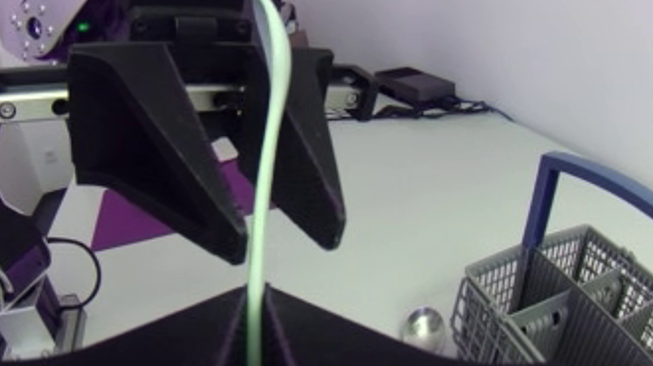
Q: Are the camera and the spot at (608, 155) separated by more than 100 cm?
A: no
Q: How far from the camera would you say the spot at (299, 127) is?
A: The camera is 12.6 cm from the spot at (299, 127).
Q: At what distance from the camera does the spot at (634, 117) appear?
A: Somewhere near 64.8 cm.
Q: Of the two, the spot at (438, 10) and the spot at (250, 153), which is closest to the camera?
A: I'd say the spot at (250, 153).
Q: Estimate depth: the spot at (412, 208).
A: Roughly 67.3 cm from the viewpoint.
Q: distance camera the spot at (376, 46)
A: It's about 152.7 cm away.
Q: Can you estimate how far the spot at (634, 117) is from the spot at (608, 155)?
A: Close to 9.8 cm.
